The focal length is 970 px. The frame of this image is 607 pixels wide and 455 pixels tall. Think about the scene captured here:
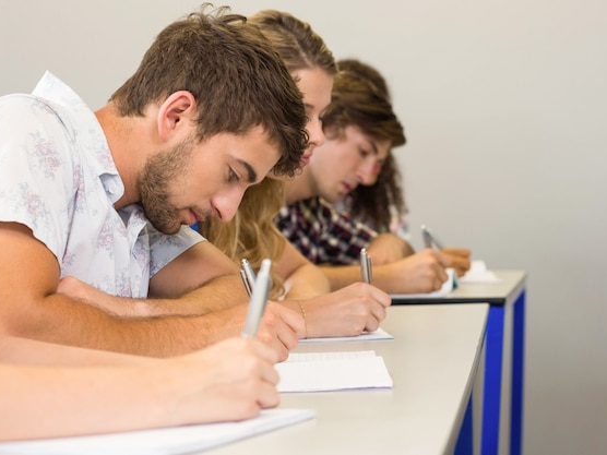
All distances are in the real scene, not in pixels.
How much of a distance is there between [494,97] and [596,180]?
1.76 feet

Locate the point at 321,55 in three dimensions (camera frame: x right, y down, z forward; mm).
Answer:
(40, -386, 2172)

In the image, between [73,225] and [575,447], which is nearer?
[73,225]

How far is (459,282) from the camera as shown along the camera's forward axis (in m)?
2.79

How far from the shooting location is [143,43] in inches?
158

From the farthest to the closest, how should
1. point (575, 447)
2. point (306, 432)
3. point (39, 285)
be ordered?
1. point (575, 447)
2. point (39, 285)
3. point (306, 432)

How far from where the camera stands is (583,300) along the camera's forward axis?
3950 millimetres

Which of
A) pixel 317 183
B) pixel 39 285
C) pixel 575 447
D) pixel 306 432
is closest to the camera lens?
pixel 306 432

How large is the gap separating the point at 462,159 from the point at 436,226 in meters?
0.30

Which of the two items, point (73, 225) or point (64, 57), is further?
point (64, 57)

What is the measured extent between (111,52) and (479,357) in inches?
113

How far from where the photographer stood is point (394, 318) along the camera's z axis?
1866 millimetres

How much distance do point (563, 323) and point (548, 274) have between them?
8.3 inches

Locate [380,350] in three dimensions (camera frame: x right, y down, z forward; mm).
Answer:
(113, 182, 1429)

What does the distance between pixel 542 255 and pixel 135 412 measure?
3378 millimetres

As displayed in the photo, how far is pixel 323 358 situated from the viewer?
52.3 inches

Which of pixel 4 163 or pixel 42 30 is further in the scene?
pixel 42 30

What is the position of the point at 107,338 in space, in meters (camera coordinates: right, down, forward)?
(-0.25, 0.14, 1.24)

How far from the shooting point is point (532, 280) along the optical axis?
13.1 ft

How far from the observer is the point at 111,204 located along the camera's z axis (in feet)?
4.79

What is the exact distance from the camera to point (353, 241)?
123 inches

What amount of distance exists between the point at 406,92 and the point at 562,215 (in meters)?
0.82

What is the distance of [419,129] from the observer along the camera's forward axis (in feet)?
13.3
